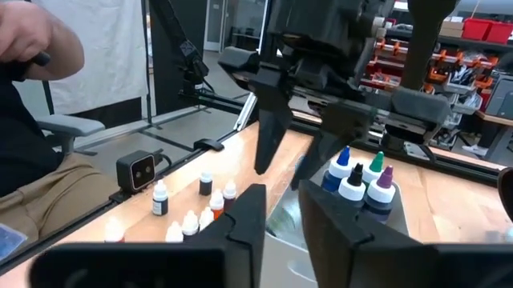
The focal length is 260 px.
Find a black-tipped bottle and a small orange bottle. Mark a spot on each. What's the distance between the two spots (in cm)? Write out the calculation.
Black-tipped bottle: at (351, 188), depth ≈ 28.5 cm
Small orange bottle: at (216, 203), depth ≈ 32.8 cm
Difference across the image ≈ 15.6 cm
Depth difference = 32.8 − 28.5 = 4.3 cm
Straight-line distance = √(difference across the image² + depth difference²) = √(15.6² + 4.3²) = 16.2 cm
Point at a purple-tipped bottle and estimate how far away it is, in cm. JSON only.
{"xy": [380, 195], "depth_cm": 28.6}
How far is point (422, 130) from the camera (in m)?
0.178
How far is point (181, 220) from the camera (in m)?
0.337
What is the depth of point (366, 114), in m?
0.182
